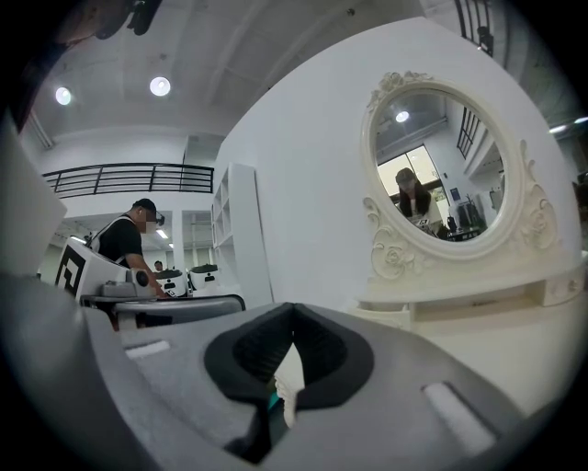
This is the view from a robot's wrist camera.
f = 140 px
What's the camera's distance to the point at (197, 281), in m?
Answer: 1.846 metres
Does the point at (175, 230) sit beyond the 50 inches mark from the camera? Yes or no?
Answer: yes
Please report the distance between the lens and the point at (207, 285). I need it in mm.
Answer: 1887 millimetres
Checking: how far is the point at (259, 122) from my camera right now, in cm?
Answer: 122.9 centimetres
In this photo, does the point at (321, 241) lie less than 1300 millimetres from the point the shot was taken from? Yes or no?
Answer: yes
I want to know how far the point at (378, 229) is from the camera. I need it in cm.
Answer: 45.1 centimetres
